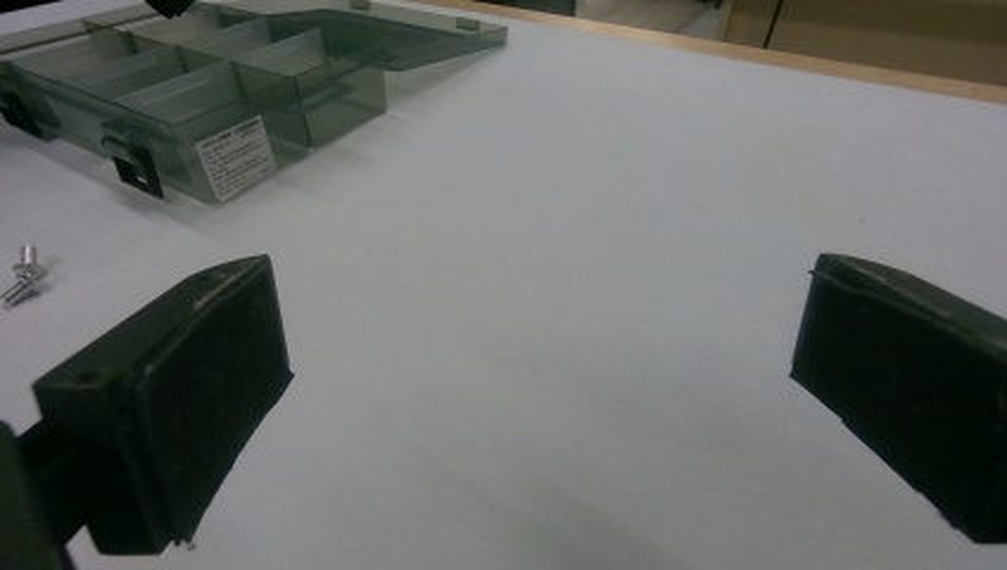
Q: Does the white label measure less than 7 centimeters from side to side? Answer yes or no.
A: Yes
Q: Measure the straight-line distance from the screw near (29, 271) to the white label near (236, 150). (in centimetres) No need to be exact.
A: 9 centimeters
